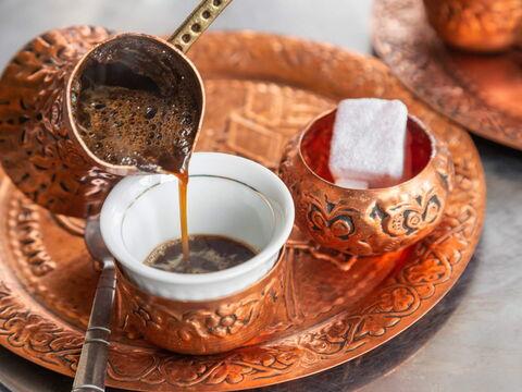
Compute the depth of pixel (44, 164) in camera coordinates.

484 mm

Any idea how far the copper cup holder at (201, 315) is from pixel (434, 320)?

97 mm

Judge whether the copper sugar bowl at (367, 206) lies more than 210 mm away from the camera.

yes

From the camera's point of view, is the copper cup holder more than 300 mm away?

yes

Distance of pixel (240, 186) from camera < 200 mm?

no

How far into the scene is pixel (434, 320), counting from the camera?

475 mm

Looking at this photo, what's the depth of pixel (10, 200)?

528 mm

